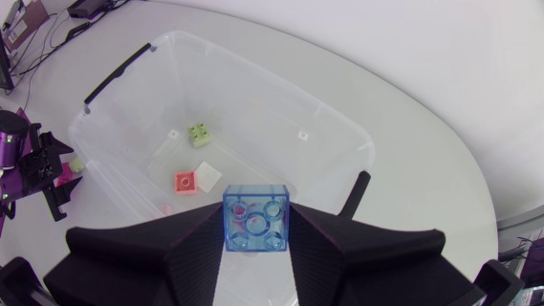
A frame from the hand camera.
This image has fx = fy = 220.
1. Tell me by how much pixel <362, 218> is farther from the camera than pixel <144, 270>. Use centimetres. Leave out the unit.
31.1
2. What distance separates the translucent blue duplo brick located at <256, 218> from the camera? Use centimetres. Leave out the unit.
9.7
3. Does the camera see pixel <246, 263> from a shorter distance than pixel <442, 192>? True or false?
True.
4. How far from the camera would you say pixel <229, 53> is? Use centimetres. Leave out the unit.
21.7
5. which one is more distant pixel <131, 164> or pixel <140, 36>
pixel <140, 36>
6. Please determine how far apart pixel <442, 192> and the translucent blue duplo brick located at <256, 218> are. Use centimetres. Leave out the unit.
50.7
